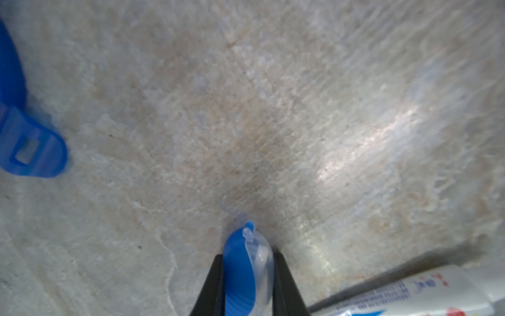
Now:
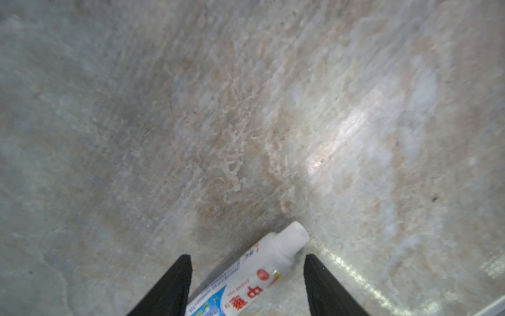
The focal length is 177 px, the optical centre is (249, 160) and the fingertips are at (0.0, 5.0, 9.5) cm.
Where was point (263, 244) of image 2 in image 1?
[455, 280]
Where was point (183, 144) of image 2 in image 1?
[393, 145]
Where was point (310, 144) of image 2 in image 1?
out of view
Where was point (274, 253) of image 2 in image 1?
[479, 295]
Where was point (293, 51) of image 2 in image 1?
out of view
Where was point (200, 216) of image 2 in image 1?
[368, 230]
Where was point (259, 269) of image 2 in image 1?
[450, 307]
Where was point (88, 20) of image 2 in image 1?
out of view
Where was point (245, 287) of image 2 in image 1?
out of view
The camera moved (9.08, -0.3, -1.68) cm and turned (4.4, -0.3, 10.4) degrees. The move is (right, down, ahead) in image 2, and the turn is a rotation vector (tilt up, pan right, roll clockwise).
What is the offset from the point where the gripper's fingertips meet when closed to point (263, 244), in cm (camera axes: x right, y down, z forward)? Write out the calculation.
Same point in image 1: (455, 280)
Lens distortion: small
Without the rotation = (455, 280) rotated by (-4.4, 0.3, -10.4) degrees = (488, 259)
Disparity in x = 488 - 263 = 225 px
Pixels from centre = 488 - 249 = 239 px
Depth = (focal length · move right - pixels from centre · move ahead) / disparity = (177 · 9.08 - 239 · (-1.68)) / 225 = (1607.16 - (-401.52)) / 225 = 2008.68 / 225 = 8.9 cm
Right of the camera ≈ 0.8 cm
Down from the camera ≈ 4.0 cm
From the fingertips = (right, down, depth) - fingertips = (0.8, 4.0, 8.9) - (0.0, 5.0, 9.5) = (0.8, -1.0, -0.6) cm
If I closed now, would that point be between the fingertips? maybe
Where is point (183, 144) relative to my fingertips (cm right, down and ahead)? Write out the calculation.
Same point in image 1: (393, 145)
Lens distortion: small
Without the rotation = (393, 145) rotated by (-4.4, 0.3, -10.4) degrees = (389, 133)
Disparity in x = 389 - 183 = 206 px
Pixels from centre = 389 - 249 = 140 px
Depth = (focal length · move right - pixels from centre · move ahead) / disparity = (177 · 9.08 - 140 · (-1.68)) / 206 = (1607.16 - (-235.2)) / 206 = 1842.36 / 206 = 8.9 cm
Right of the camera = (x - centre x) · depth / focal length = (183 - 249) · 8.9 / 177 = -3.3 cm
Down from the camera = (y - centre y) · depth / focal length = (144 - 160) · 8.9 / 177 = -0.8 cm
From the fingertips = (right, down, depth) - fingertips = (-3.3, -0.8, 8.9) - (0.0, 5.0, 9.5) = (-3.3, -5.8, -0.6) cm
If I closed now, would that point be between the fingertips? no
